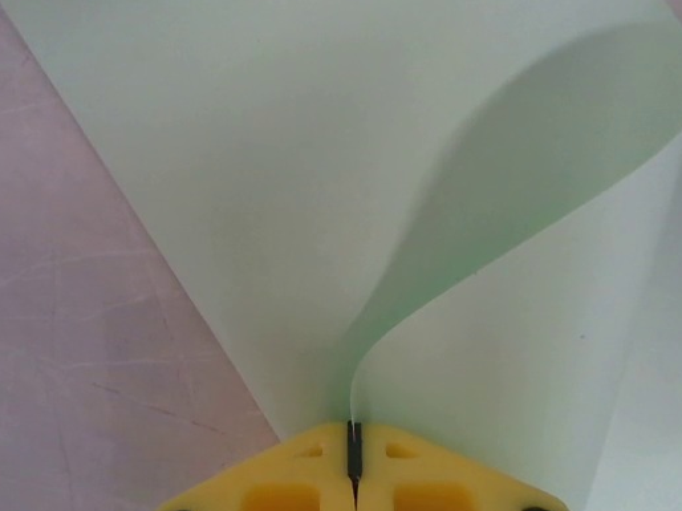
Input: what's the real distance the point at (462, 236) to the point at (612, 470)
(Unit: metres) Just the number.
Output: 0.061
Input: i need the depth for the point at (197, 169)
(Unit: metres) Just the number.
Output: 0.082
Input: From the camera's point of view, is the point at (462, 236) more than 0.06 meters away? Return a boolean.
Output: True
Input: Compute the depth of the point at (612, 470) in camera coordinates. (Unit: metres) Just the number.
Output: 0.105
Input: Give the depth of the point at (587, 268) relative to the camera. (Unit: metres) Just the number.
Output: 0.095
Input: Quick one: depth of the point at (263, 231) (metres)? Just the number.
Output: 0.086
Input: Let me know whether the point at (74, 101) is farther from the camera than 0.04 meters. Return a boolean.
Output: True
